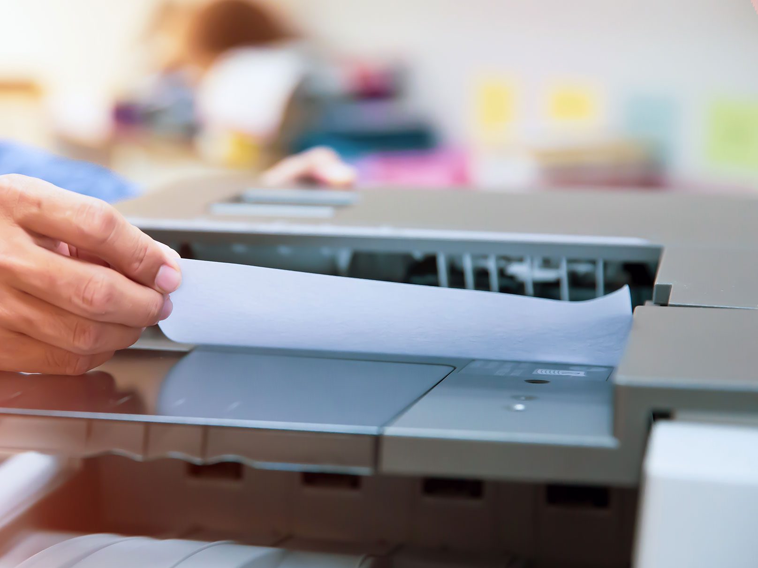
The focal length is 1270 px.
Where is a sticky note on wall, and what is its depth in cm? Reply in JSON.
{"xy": [652, 122], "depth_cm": 176.1}
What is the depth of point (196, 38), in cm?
201.3
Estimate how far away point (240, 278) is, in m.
0.579
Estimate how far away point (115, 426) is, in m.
0.534
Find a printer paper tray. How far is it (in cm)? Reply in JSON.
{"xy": [301, 413], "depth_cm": 53.4}
